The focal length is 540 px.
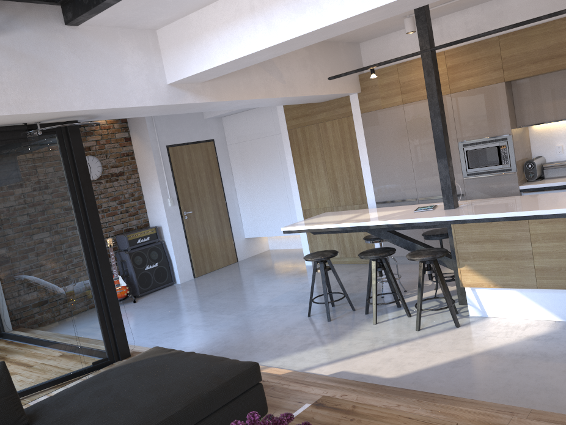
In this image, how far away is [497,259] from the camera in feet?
14.3

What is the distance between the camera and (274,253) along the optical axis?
9.47m

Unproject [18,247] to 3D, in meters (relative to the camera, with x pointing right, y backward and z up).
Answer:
(-2.07, -4.26, -0.28)

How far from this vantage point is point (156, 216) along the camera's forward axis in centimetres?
843

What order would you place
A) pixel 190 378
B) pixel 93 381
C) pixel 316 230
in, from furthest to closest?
pixel 316 230, pixel 93 381, pixel 190 378

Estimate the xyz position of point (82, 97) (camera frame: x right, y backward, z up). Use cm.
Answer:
(-146, -398, 84)

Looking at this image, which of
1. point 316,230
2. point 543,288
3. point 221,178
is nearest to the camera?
point 543,288

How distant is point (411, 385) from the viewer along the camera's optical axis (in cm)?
362

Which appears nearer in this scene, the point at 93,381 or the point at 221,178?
the point at 93,381

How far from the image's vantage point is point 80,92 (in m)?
3.98

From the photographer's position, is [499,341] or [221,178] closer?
[499,341]

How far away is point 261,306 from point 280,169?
2.99 metres

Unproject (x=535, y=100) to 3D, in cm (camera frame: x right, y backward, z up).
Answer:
(268, -574, 119)

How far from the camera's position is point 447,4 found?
5582 mm

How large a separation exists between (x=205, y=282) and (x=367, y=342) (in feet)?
13.3

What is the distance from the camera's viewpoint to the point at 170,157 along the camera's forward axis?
331 inches

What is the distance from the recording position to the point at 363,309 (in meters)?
5.42

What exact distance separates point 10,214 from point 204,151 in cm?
488

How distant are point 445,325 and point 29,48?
12.6ft

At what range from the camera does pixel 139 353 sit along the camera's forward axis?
474 cm

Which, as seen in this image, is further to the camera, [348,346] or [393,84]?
[393,84]

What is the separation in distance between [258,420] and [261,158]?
7.22 metres

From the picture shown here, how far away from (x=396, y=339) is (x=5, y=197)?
331 centimetres
